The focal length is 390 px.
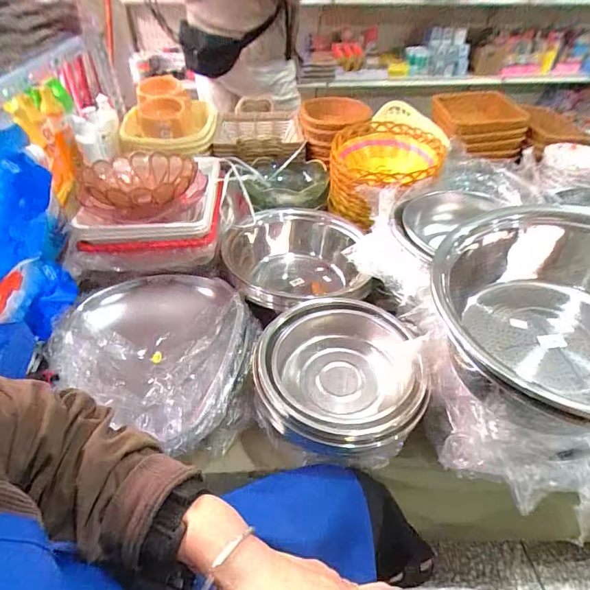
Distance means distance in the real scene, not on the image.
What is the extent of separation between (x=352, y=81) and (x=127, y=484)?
7.800 feet

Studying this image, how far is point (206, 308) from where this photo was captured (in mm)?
754

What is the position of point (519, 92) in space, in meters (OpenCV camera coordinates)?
(1.303, -1.175, 2.252)

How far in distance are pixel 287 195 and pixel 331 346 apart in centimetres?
51.1

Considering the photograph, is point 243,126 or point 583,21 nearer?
point 243,126

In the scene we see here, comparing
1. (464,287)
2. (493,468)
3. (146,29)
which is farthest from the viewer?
(146,29)

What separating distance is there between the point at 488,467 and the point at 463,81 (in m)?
2.23

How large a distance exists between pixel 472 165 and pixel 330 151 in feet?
1.49

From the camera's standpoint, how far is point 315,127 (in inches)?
46.79

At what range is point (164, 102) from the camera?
1.29m

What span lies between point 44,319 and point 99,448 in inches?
20.74

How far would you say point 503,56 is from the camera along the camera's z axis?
2067mm

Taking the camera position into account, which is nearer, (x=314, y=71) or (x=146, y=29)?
(x=314, y=71)

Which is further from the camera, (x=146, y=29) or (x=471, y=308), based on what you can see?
(x=146, y=29)

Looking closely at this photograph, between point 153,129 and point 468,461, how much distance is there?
1.17 metres

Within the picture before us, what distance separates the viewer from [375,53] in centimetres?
219.5

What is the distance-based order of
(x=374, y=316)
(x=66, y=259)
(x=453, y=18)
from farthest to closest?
(x=453, y=18)
(x=66, y=259)
(x=374, y=316)

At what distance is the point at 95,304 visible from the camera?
0.72 meters

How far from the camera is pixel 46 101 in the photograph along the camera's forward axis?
3.587ft

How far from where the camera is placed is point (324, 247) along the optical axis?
0.93 meters

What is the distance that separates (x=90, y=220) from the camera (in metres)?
0.78

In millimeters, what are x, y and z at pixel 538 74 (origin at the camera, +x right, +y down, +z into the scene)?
(1355, -1226, 2159)

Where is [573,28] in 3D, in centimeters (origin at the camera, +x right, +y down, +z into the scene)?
(145.0, -138.9, 202.4)
